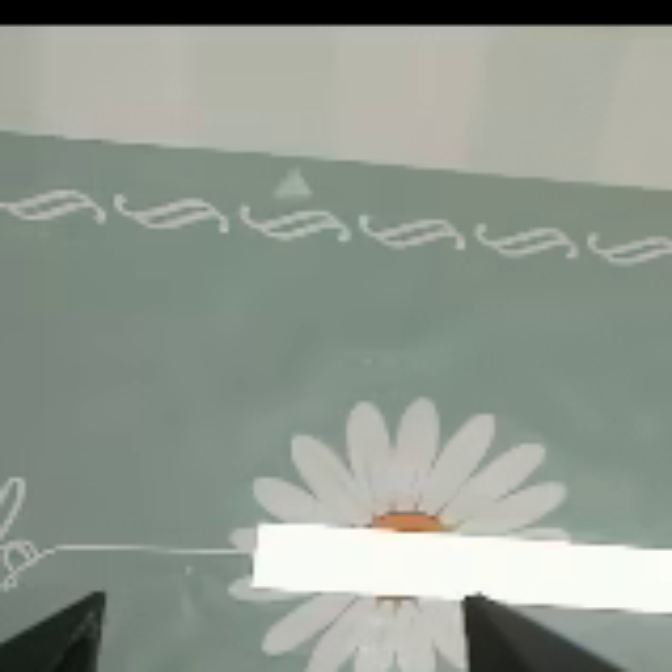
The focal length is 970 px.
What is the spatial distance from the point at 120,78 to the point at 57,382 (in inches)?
3.75

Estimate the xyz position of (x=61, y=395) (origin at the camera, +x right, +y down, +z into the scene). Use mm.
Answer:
(-88, 19, 305)

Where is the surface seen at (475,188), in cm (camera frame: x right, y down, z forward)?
(4.2, -4.4, 30.2)

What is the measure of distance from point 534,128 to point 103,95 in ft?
0.411

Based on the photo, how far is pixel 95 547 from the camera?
0.329 m

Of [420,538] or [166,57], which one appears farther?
[420,538]

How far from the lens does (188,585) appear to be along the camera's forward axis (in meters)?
0.342

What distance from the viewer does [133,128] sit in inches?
10.94

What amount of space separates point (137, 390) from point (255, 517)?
64mm

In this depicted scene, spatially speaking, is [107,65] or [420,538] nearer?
[107,65]

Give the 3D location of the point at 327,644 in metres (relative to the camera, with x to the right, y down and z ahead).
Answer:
(-0.003, 0.118, 0.363)

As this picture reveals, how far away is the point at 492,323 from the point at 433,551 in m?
0.089

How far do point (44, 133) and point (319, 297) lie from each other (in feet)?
0.310

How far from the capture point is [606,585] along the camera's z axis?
37.2 cm

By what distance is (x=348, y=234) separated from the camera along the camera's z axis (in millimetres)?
301

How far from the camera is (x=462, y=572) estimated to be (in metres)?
0.358

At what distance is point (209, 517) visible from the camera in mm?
332

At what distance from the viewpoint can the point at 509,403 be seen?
33.4 cm

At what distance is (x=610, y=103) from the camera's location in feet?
0.978

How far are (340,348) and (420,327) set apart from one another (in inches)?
1.05
